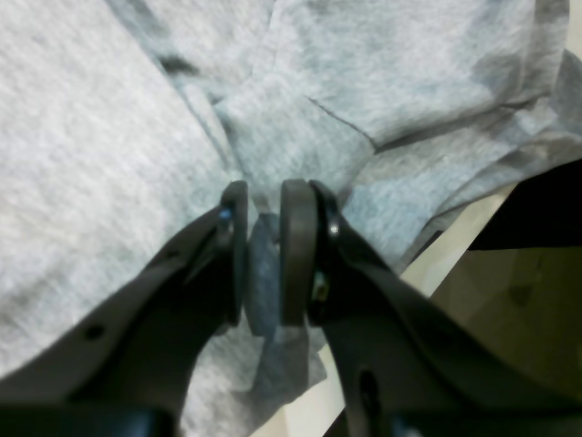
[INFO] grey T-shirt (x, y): (30, 152)
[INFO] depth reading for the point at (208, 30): 143 mm
